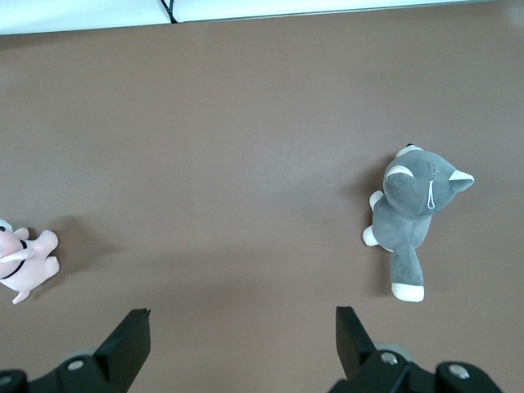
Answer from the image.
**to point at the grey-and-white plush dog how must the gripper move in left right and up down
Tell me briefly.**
Slide 26.6 cm right and 4.5 cm up.

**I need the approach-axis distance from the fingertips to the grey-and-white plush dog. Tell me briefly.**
The grey-and-white plush dog is 34.1 cm ahead.

